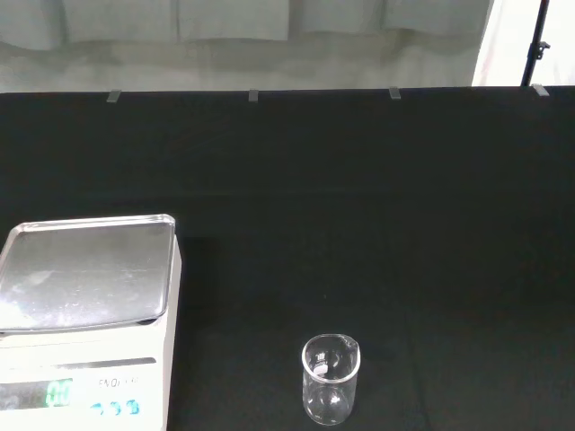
distance camera the surface at (181, 407)
Answer: Approximately 0.542 metres.
Check whether the surface at (420, 370) lies at a greater depth than the surface at (25, 141). Answer yes or no.
Answer: No.
Estimate the camera's range to the surface at (292, 339).
Answer: Approximately 0.604 metres.
Compute the depth of the surface at (463, 228) in camera coordinates.
Answer: Approximately 0.748 metres.
What's the camera depth reading for the surface at (391, 322)?
Answer: Approximately 0.623 metres.
what is distance of the surface at (463, 206) to the camera
Answer: Approximately 0.783 metres.
